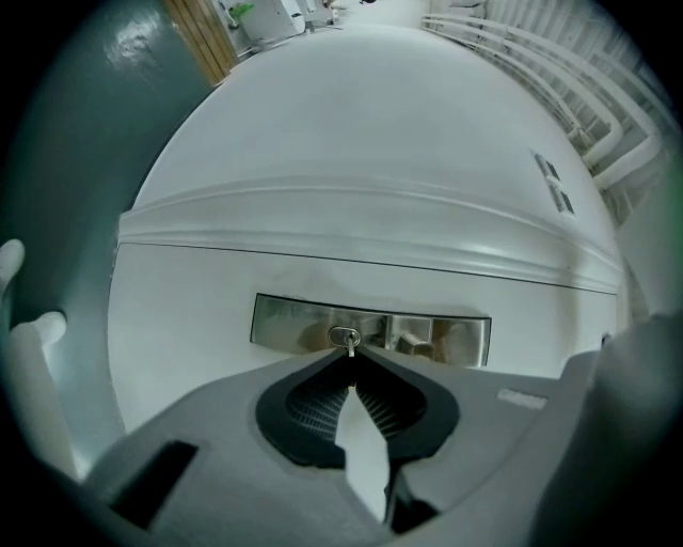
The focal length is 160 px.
- Where along the depth axis is the white panelled door at (x=352, y=150), counting from the camera?
[a] 22.6cm [b] 8.5cm [c] 13.9cm
- [a]
- need distance the white panelled door at (x=352, y=150) to the point at (x=275, y=308)
[a] 52.8cm [b] 26.6cm
- [b]
- Is the point at (x=424, y=166) nearer than 10cm to the camera or not?
[a] No [b] Yes
- [a]
- So how far away from us is the point at (x=274, y=128) in this picture?
[a] 81.7cm [b] 45.5cm [c] 14.1cm [d] 25.3cm
- [d]
- What depth would a depth sensor at the camera report for the point at (x=479, y=330)?
[a] 16.7cm [b] 8.0cm
- [a]
